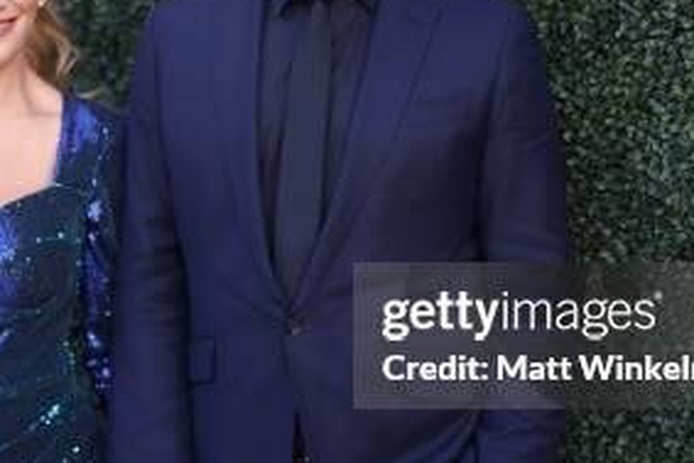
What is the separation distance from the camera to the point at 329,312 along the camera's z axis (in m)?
2.16

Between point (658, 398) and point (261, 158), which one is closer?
point (261, 158)

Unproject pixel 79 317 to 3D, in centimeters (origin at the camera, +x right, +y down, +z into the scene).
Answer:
(-49, 16, 244)

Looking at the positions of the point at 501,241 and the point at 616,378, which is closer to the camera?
the point at 501,241

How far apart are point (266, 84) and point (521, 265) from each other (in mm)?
508

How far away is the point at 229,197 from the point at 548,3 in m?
0.82

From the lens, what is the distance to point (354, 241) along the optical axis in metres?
2.14

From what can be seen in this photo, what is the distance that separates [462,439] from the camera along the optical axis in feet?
7.41

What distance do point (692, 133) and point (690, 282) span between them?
28 cm

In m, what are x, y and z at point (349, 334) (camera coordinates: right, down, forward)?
(0.00, 0.16, 2.18)

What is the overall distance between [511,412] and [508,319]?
15 cm

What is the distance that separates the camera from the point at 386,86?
84.5 inches

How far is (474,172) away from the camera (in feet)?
7.22

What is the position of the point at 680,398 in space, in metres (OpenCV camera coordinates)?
(0.62, 0.31, 2.59)

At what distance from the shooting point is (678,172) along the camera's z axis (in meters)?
2.52

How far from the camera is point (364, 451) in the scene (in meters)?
2.21

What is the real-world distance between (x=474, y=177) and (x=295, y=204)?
0.29 m

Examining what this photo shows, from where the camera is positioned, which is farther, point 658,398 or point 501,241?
point 658,398

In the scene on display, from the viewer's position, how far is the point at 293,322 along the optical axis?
2169 mm

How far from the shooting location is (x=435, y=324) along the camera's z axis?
7.33 ft

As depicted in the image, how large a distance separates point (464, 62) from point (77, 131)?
0.71 metres
